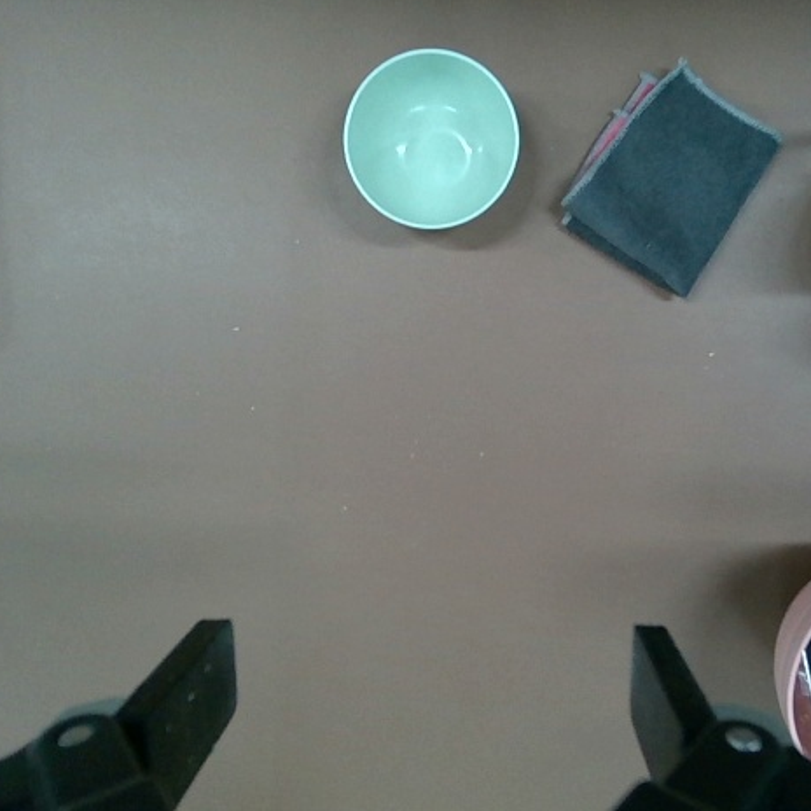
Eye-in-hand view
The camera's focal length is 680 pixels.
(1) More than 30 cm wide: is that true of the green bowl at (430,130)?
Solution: No.
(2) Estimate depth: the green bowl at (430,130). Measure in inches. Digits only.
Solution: 19.7
